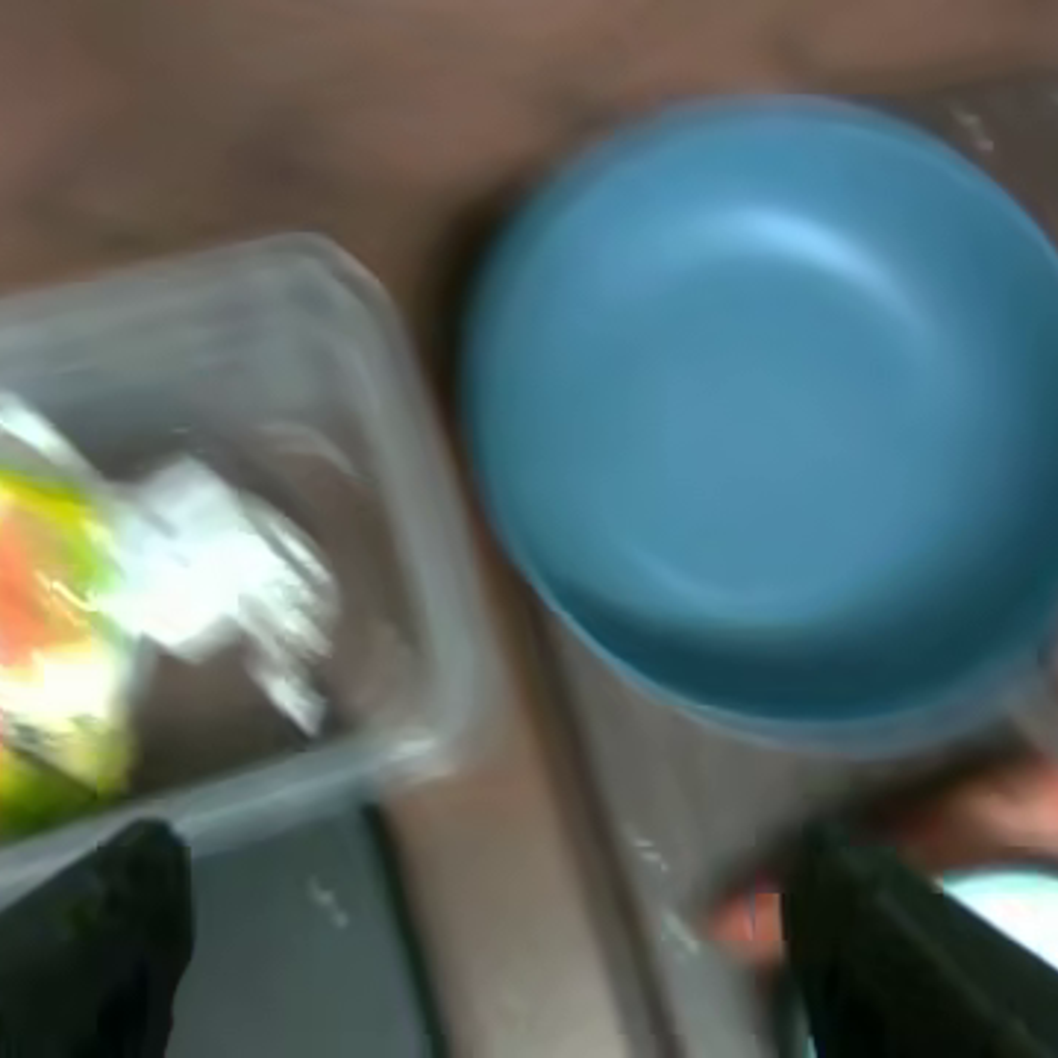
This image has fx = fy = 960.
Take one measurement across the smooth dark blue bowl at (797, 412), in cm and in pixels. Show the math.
True size ~ 20.6 cm
Edges: (529, 203), (1055, 622)
Apparent size = sqrt((1055 - 529)**2 + (622 - 203)**2) = 672 px
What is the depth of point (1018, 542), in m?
0.311
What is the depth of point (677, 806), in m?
0.312
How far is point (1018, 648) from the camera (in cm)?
28.4
